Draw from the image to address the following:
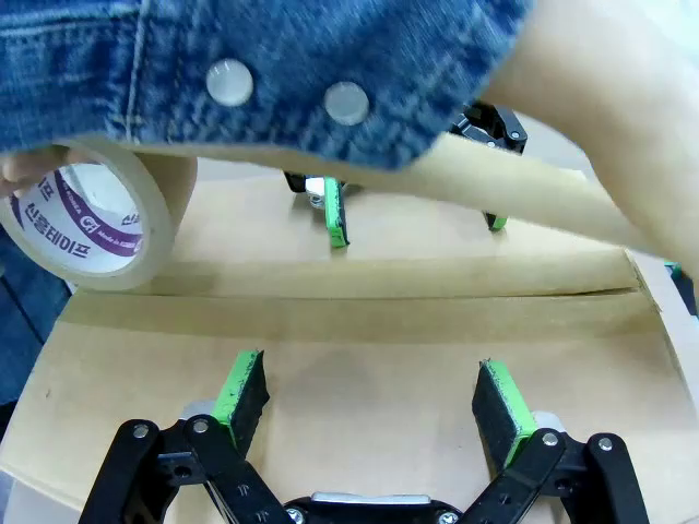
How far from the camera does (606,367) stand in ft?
0.470

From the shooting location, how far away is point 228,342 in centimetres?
17.9

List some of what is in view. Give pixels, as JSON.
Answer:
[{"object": "tape roll", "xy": [93, 217]}]

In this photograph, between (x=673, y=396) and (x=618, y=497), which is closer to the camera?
(x=618, y=497)

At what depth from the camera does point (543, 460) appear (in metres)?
0.081

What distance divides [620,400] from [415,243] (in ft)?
0.434

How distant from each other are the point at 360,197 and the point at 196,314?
0.127m

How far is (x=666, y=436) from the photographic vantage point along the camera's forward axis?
107 millimetres

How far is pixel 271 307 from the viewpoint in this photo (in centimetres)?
19.3

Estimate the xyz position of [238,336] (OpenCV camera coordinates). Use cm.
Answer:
(-5.3, 3.3, 18.1)

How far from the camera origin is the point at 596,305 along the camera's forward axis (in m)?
0.168

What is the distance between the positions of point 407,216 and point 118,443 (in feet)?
0.635

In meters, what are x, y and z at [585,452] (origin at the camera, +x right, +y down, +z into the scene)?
(0.062, 0.049, 0.083)

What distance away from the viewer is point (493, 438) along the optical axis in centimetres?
11.0

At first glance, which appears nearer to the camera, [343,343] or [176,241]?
[343,343]

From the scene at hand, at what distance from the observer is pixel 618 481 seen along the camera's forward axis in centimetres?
6.8

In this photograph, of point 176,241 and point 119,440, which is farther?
point 176,241

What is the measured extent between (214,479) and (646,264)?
0.410 meters
